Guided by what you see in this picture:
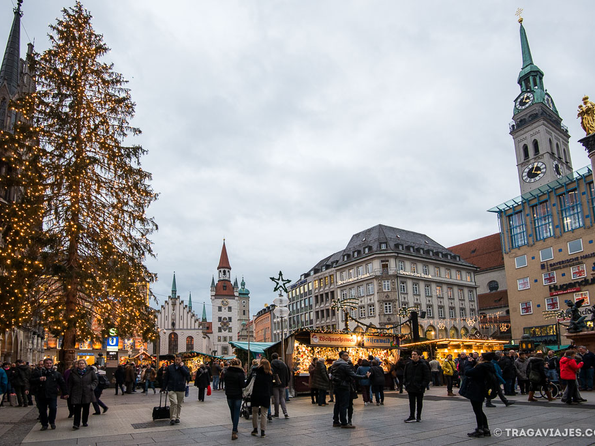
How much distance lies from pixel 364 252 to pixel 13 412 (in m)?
57.2

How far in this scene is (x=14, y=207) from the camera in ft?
52.5

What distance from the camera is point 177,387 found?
439 inches

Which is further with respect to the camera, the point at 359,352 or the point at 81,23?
the point at 359,352

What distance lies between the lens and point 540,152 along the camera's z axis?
78.2 metres

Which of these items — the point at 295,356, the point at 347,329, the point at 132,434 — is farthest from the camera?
the point at 347,329

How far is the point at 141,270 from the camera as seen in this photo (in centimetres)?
1793

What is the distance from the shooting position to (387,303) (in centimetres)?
6229

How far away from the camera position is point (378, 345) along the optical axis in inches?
923

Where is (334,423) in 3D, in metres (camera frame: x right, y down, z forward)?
(0.83, 4.51, 10.39)

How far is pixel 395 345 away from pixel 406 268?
138 ft

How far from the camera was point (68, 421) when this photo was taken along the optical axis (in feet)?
39.4

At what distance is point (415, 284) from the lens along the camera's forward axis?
65100 mm

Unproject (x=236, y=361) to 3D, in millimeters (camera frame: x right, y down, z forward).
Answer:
(-1248, 2831, 9368)

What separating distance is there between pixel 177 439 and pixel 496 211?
194 feet

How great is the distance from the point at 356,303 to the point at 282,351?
1155 centimetres

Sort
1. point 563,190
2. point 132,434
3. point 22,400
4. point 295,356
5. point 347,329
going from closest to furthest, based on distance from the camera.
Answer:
1. point 132,434
2. point 22,400
3. point 295,356
4. point 347,329
5. point 563,190

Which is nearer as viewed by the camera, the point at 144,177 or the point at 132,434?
the point at 132,434

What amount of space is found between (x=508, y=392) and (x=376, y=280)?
4732 centimetres

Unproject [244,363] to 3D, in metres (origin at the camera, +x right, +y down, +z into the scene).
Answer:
(-3.02, 7.98, 26.05)

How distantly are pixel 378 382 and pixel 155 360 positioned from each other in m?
29.9

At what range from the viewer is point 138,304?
1733 cm
